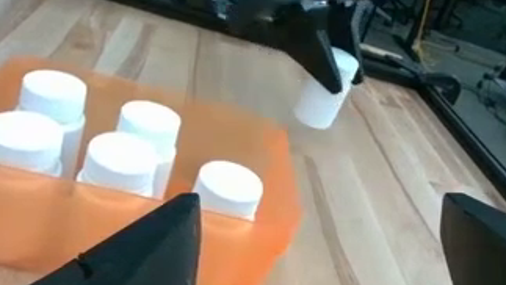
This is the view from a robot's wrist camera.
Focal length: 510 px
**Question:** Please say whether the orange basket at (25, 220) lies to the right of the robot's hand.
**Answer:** No.

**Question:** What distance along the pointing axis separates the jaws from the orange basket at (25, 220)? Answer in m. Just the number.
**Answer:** 0.12

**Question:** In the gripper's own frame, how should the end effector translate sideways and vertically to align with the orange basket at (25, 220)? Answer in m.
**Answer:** left 0.13, then down 0.07

